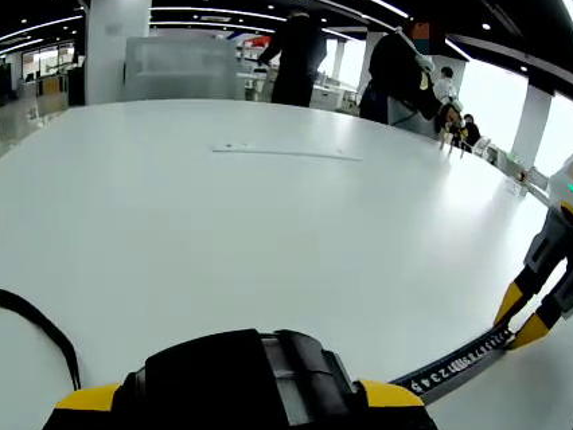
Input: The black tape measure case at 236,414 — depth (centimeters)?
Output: ~5.7 centimeters
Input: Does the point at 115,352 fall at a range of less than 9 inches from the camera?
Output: yes
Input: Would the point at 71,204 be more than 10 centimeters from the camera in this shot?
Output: yes
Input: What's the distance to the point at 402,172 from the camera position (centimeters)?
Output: ~60.0 centimeters
